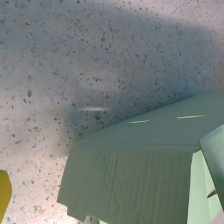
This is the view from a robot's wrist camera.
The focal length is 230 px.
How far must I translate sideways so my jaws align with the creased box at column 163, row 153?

right 2.0 centimetres

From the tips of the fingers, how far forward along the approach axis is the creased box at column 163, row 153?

approx. 1.6 centimetres

